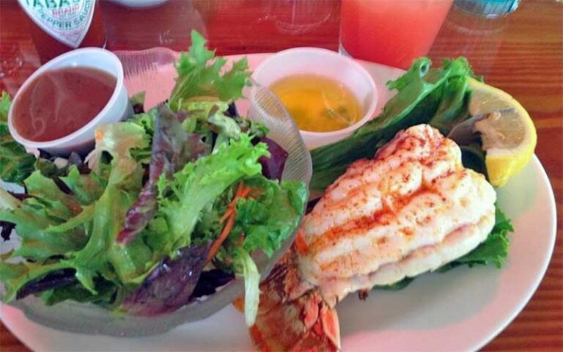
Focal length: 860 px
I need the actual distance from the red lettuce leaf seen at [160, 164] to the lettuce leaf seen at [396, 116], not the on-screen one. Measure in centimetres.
Close to 14.1 cm.
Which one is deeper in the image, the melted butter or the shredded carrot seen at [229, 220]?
It's the melted butter.
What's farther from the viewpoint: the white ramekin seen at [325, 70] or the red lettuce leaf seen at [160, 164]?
The white ramekin, it's more distant.
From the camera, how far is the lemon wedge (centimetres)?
Roughly 45.2 cm.
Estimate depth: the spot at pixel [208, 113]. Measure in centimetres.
I'd estimate 41.6 cm.
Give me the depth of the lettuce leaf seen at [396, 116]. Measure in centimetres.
Maybe 46.1 cm.
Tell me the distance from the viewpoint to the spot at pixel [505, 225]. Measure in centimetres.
The spot at pixel [505, 225] sits about 43.3 cm away.
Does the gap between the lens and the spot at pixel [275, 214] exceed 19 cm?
yes
